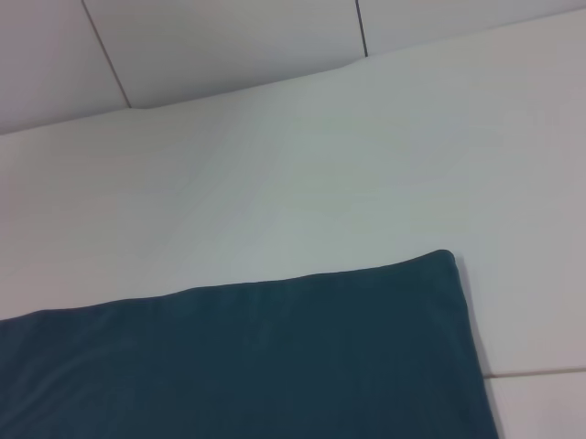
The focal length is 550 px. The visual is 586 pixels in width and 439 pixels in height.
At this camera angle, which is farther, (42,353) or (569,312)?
(42,353)

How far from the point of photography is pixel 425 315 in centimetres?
36.3

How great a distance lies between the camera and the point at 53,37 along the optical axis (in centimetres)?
80.4

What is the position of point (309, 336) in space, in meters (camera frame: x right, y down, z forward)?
(0.007, 0.078, 0.375)

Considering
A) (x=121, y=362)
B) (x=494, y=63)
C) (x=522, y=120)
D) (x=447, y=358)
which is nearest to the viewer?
(x=447, y=358)

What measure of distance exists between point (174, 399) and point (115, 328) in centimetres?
10.4

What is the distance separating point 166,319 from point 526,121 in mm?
379

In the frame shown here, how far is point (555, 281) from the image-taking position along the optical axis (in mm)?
360

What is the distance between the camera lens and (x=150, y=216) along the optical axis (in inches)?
22.71

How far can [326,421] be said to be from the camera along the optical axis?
0.32m

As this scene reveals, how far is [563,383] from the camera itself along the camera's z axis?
299 millimetres

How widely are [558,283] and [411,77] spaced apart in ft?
1.30

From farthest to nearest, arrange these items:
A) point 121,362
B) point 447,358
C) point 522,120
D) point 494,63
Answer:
point 494,63, point 522,120, point 121,362, point 447,358

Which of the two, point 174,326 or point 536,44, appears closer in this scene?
point 174,326

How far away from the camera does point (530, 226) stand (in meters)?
0.41

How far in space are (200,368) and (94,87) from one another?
0.60 m

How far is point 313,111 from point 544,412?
1.554 feet

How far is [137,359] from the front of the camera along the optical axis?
40.0 centimetres

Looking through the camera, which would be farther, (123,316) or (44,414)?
(123,316)

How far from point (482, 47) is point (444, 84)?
102 millimetres

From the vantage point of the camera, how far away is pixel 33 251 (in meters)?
0.58

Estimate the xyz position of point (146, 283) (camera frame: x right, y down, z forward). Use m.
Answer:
(-0.130, 0.054, 0.477)

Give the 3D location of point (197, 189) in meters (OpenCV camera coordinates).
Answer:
(-0.109, -0.034, 0.598)
